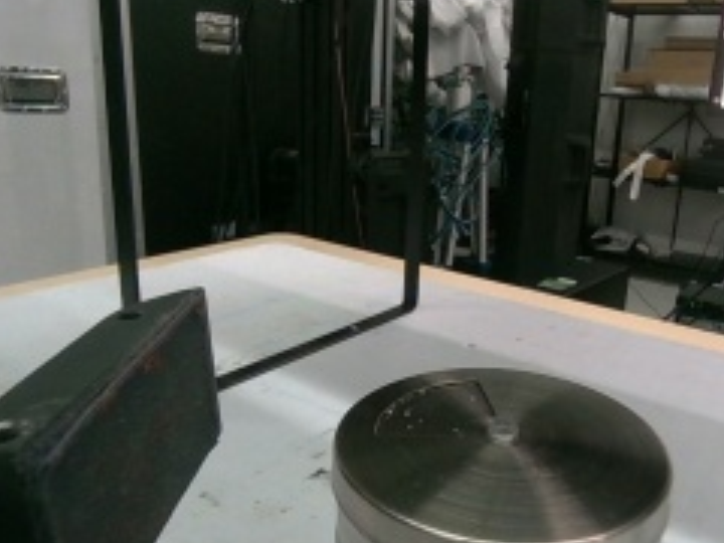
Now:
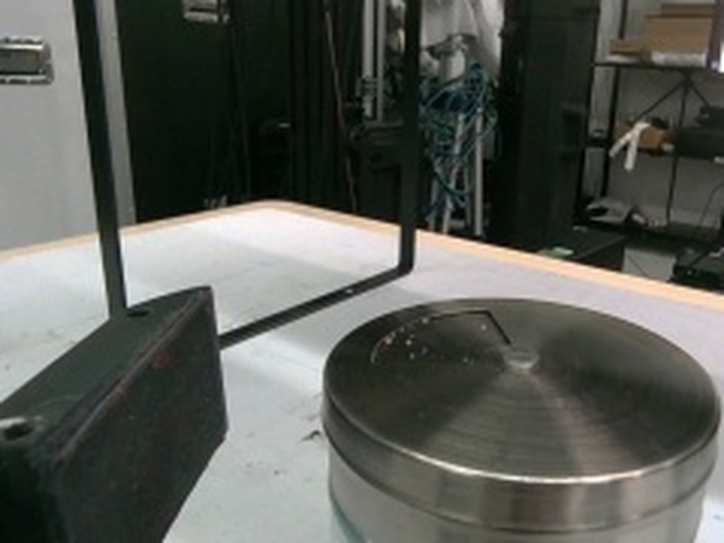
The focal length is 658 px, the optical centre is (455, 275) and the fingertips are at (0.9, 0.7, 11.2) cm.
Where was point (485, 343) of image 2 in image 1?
[473, 415]
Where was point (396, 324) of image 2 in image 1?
[398, 394]
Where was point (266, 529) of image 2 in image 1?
out of view
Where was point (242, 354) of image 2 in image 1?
[251, 391]
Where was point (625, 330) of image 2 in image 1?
[597, 402]
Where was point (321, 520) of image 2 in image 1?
out of view
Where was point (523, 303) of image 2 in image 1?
[508, 373]
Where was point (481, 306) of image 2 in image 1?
[471, 376]
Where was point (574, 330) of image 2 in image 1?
[551, 402]
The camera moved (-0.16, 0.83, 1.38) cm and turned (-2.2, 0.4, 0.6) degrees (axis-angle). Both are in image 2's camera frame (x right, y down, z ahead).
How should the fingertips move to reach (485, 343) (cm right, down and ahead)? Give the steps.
Same point in image 1: (473, 415)
Lens distortion: small
Corrected for the turn = (473, 415) rotated by (2.2, -0.4, -0.6) degrees = (470, 389)
Disparity in y = 389 - 343 = 46 px
Pixels from centre = 389 - 275 = 114 px
Depth = (focal length * move down - pixels from centre * move ahead) / disparity = (658 * 0.83 - 114 * 1.38) / 46 = (546.14 - 157.32) / 46 = 388.82 / 46 = 8.5 cm
Right of the camera = (x - centre x) * depth / focal length = (485 - 455) * 8.5 / 658 = 0.4 cm
Down from the camera = (y - centre y) * depth / focal length = (343 - 275) * 8.5 / 658 = 0.9 cm
From the fingertips = (right, down, depth) - fingertips = (0.4, 0.9, 8.5) - (0.9, 0.7, 11.2) = (-0.5, 0.2, -2.7) cm
Would the fingertips close on that exact spot? maybe
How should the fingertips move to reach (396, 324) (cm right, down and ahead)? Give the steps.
Same point in image 1: (398, 394)
Lens distortion: small
Corrected for the turn = (398, 394) rotated by (2.2, -0.4, -0.6) degrees = (395, 369)
Disparity in y = 369 - 324 = 45 px
Pixels from centre = 369 - 275 = 94 px
Depth = (focal length * move down - pixels from centre * move ahead) / disparity = (658 * 0.83 - 94 * 1.38) / 45 = (546.14 - 129.72) / 45 = 416.42 / 45 = 9.3 cm
Right of the camera = (x - centre x) * depth / focal length = (396 - 455) * 9.3 / 658 = -0.8 cm
Down from the camera = (y - centre y) * depth / focal length = (324 - 275) * 9.3 / 658 = 0.7 cm
From the fingertips = (right, down, depth) - fingertips = (-0.8, 0.7, 9.3) - (0.9, 0.7, 11.2) = (-1.7, 0.0, -1.9) cm
Would the fingertips close on that exact spot? yes
